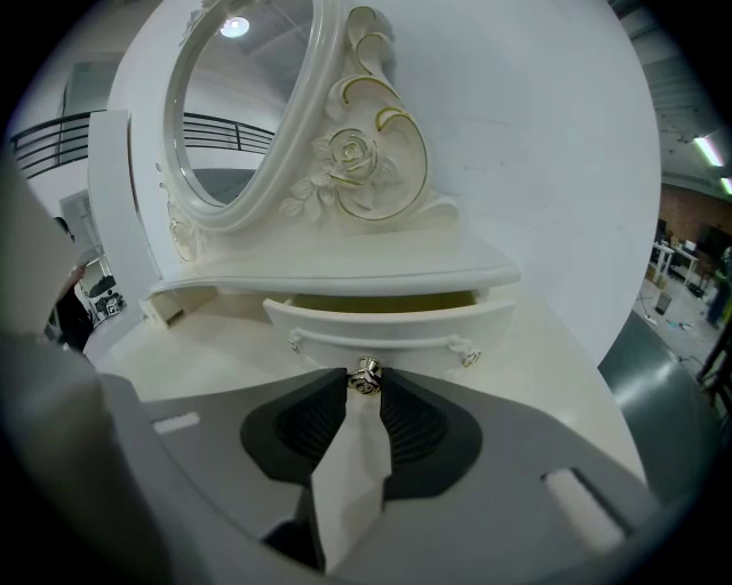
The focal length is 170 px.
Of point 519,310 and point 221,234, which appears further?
point 221,234

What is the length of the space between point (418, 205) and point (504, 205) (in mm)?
117

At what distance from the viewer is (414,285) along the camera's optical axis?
0.304 feet

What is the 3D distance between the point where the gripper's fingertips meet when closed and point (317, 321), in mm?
41

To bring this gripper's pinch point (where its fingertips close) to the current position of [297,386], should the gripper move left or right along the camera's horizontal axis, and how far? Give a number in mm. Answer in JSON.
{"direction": "left", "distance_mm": 26}

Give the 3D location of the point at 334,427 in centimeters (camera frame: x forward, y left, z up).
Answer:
(8.5, 1.9, -8.2)

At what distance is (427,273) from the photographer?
0.306 feet

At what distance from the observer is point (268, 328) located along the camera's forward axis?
0.222 meters

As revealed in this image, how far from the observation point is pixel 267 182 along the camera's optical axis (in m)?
0.200

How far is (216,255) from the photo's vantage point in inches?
12.20

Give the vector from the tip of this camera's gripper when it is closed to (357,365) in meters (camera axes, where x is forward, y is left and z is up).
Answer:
(0.008, -0.001, 0.000)

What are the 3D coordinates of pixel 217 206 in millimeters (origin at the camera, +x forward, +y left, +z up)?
(271, 308, 172)

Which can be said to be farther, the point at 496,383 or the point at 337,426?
the point at 496,383

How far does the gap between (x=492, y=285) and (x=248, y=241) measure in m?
0.349

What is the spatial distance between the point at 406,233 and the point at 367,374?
6.14 inches

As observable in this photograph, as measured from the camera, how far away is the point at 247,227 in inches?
10.01

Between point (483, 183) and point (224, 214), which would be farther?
point (224, 214)

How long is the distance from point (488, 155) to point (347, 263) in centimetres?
21.5

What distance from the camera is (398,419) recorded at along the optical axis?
8.0 centimetres

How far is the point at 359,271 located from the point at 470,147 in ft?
0.675

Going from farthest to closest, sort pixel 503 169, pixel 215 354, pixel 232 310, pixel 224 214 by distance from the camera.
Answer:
pixel 232 310 > pixel 224 214 > pixel 215 354 > pixel 503 169

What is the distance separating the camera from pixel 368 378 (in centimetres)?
10.3

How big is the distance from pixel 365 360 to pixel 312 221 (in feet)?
0.657

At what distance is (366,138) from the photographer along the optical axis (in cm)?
15.6

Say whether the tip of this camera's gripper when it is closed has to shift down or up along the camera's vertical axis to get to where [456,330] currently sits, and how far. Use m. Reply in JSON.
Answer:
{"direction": "up", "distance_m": 0.028}

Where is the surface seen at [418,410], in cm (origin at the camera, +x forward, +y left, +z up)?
(6.5, -2.3, -5.4)

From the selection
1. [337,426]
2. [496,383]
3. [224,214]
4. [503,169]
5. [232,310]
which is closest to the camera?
[337,426]
